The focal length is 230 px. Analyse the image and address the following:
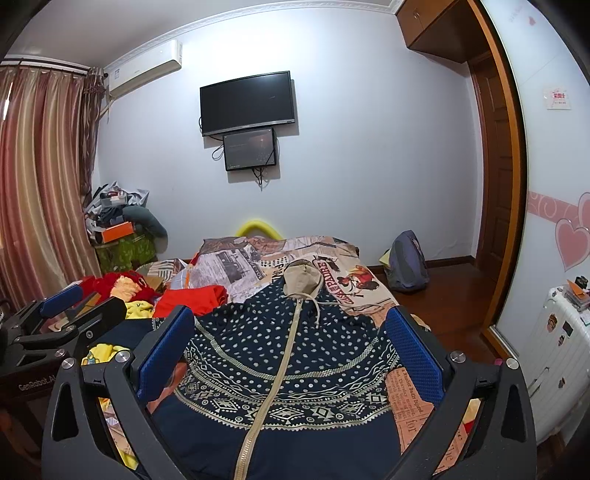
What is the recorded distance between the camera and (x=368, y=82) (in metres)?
1.398

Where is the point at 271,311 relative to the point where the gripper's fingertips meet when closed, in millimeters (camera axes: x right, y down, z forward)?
(-46, 143, 463)

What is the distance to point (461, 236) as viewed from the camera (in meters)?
1.735

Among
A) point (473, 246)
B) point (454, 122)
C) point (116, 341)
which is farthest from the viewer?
point (473, 246)

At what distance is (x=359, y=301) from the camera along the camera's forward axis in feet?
2.284

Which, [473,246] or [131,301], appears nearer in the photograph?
[131,301]

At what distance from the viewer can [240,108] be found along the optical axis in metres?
1.478

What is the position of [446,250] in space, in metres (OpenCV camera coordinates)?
(1.510, 0.056, 1.790)

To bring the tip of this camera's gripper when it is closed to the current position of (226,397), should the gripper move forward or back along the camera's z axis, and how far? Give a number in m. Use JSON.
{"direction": "forward", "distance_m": 0.174}

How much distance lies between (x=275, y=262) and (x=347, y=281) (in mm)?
323

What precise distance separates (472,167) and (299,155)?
1.651 m

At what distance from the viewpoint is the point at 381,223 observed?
175.9cm

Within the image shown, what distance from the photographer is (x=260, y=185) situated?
1728 millimetres

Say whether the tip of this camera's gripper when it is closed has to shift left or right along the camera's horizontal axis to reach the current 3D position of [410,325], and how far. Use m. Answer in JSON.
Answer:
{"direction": "right", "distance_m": 0.056}

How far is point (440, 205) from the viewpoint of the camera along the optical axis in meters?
1.668

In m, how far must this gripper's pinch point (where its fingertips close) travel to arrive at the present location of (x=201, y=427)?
0.277

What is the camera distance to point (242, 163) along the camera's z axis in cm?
160.5

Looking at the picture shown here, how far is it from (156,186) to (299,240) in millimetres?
1510

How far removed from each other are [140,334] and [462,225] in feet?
8.056

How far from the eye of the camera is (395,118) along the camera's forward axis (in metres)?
1.478

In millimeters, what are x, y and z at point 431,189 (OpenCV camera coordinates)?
(1241, -468, 1634)

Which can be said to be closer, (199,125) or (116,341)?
(116,341)

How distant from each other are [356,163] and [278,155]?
1.963 ft

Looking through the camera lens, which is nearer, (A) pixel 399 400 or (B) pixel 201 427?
(B) pixel 201 427

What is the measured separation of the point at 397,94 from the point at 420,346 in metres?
2.027

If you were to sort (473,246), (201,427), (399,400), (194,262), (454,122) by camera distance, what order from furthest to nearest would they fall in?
(473,246) > (454,122) > (194,262) > (399,400) > (201,427)

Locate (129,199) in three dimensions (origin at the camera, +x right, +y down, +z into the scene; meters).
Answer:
(-1.394, -0.395, 1.626)
